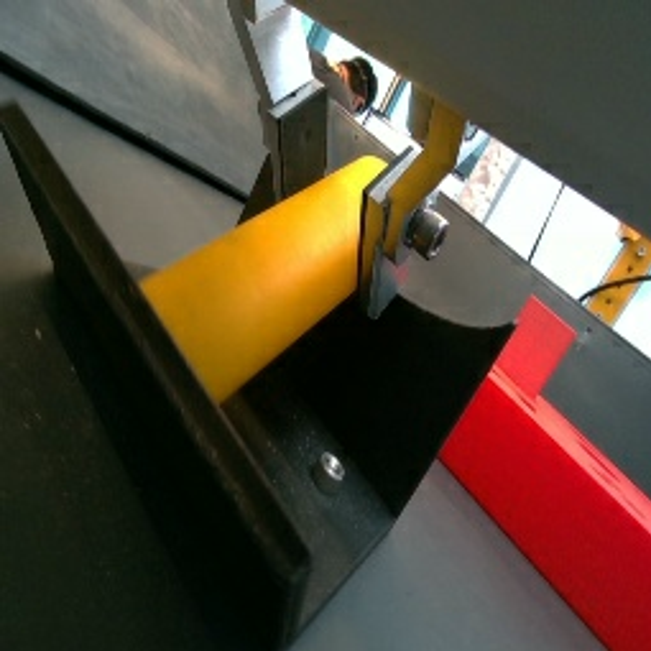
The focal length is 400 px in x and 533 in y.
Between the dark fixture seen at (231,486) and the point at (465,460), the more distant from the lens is the point at (465,460).
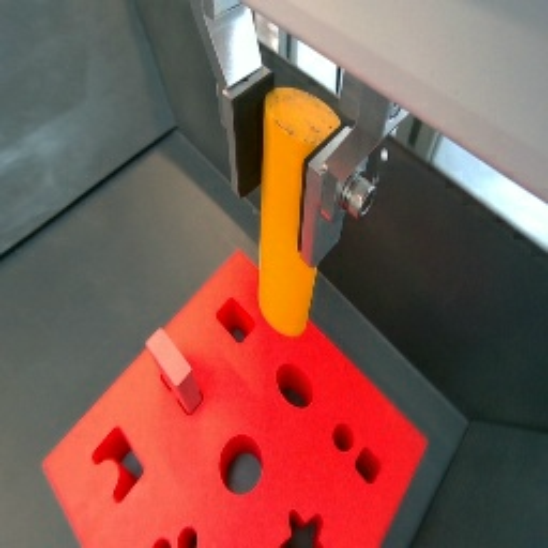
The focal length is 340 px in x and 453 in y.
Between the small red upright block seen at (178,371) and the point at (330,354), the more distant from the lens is the point at (330,354).
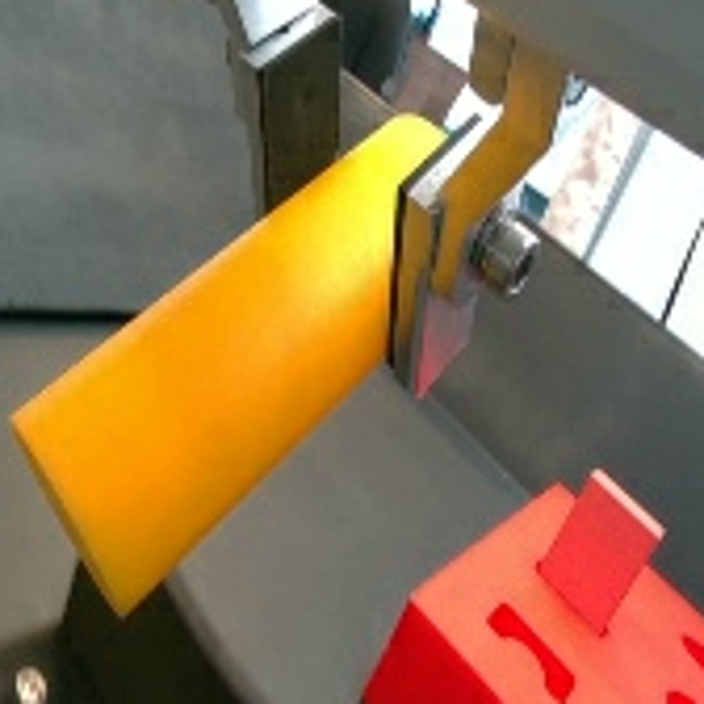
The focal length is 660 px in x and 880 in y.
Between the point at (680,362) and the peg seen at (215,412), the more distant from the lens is the point at (680,362).
